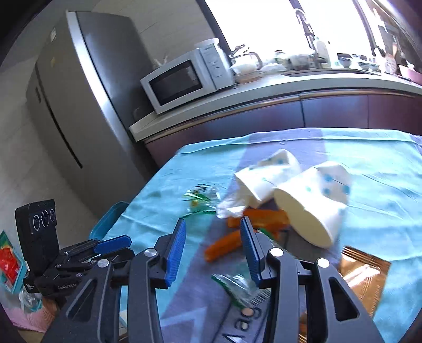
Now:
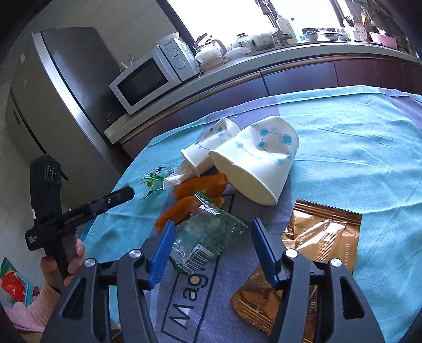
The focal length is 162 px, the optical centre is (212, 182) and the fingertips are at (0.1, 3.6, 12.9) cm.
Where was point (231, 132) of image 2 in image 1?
[293, 169]
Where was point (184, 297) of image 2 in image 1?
[235, 327]
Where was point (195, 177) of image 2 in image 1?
[250, 208]
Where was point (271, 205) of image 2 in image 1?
[324, 248]
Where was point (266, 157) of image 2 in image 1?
[330, 205]
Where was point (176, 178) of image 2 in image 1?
[239, 210]
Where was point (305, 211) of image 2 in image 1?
[351, 256]
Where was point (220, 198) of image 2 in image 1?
[277, 234]
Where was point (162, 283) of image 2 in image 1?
[209, 311]
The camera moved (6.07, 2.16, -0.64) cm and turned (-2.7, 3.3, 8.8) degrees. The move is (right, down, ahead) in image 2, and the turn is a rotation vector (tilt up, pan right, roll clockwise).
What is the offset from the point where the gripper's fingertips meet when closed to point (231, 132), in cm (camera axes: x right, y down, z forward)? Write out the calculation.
In image 1: (293, 169)
Lens distortion: too large to triangulate
Depth by eye ≈ 19.1 cm
Right of the camera ≈ 2.3 cm
Down from the camera ≈ -6.2 cm
From the fingertips = (right, down, depth) - fingertips = (2.3, -6.2, 19.1) - (0.1, 3.6, 12.9) = (2.2, -9.8, 6.2) cm
Would the fingertips close on that exact spot? no
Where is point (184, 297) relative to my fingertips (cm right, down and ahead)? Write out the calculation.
In image 1: (235, 327)
Lens distortion: too large to triangulate
Depth by eye ≈ 11.9 cm
Right of the camera ≈ -2.6 cm
Down from the camera ≈ 10.4 cm
From the fingertips = (right, down, depth) - fingertips = (-2.6, 10.4, 11.9) - (0.1, 3.6, 12.9) = (-2.7, 6.8, -1.0) cm
Would the fingertips close on that exact spot? no
